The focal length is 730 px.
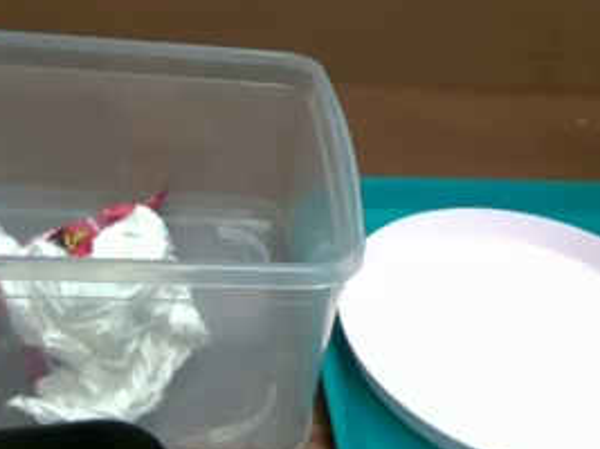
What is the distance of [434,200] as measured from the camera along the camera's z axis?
1.493ft

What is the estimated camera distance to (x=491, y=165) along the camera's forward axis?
52.3 cm

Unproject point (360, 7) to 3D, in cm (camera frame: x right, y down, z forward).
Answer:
(4.9, -17.5, 59.1)

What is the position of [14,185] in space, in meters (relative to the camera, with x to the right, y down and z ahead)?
(-0.155, -0.021, 0.400)

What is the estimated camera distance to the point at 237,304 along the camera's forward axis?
234 mm

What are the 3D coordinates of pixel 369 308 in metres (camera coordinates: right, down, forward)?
(0.034, 0.041, 0.351)

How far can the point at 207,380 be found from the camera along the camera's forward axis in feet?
0.836

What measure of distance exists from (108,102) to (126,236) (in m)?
0.118

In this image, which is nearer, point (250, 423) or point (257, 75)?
point (250, 423)

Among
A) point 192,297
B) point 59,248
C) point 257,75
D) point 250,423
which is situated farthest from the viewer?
point 257,75

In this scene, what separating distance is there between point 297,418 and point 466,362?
103 millimetres

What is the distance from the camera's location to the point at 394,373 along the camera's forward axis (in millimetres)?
324

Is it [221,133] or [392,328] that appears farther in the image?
[221,133]

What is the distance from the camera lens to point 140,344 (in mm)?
240

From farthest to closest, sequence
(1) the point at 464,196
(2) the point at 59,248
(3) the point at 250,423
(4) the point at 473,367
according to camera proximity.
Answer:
(1) the point at 464,196 → (4) the point at 473,367 → (2) the point at 59,248 → (3) the point at 250,423

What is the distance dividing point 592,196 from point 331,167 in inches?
9.97

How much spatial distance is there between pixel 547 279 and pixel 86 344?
260 mm

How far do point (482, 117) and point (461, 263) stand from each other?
0.223 meters

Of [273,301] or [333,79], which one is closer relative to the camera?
[273,301]

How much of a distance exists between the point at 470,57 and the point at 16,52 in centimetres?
39.1

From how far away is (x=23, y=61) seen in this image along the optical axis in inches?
14.19

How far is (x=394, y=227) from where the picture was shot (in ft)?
1.297

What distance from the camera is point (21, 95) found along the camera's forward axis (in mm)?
370
